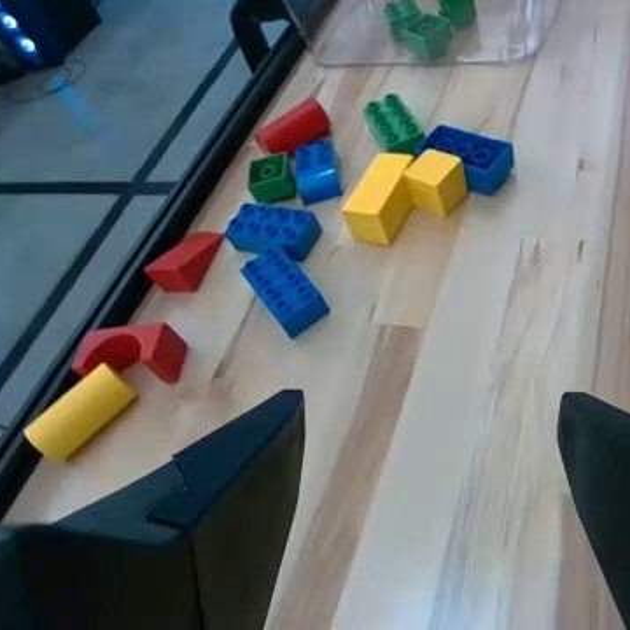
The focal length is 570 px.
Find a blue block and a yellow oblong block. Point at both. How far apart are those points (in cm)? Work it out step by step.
Blue block: at (293, 298), depth ≈ 36.0 cm
Yellow oblong block: at (90, 405), depth ≈ 34.8 cm
Difference across the image ≈ 14.0 cm
Depth difference = 36.0 − 34.8 = 1.2 cm
Total distance = √(difference across the image² + depth difference²) = √(14.0² + 1.2²) = 14.1 cm
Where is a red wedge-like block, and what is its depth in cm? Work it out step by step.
Position in the image: (179, 268)
Opposite edges: (158, 286), (219, 245)
Size in the image = √((219 − 158)² + (286 − 245)²) = 73 px
Actual size ≈ 5.4 cm
Distance from the camera = focal length × actual size ÷ size in the image = 570 × 5.4 ÷ 73 = 42.2 cm
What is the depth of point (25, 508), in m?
0.341
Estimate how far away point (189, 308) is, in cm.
40.8
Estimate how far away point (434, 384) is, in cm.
32.0
